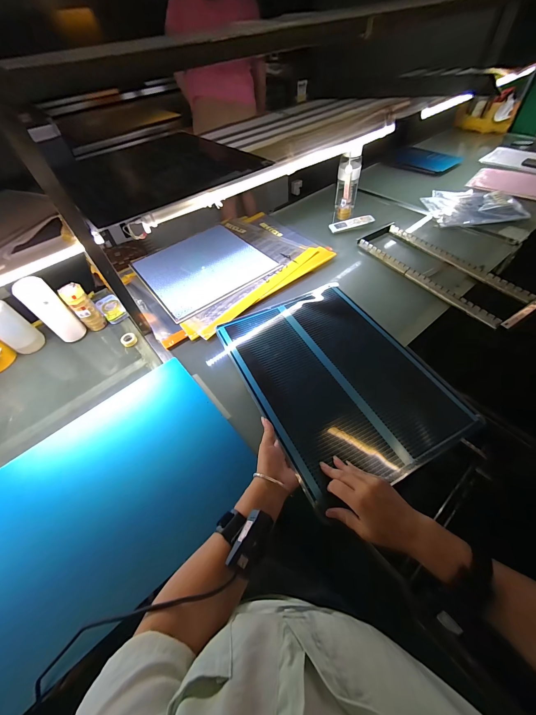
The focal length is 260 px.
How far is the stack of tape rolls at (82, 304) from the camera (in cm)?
72.9
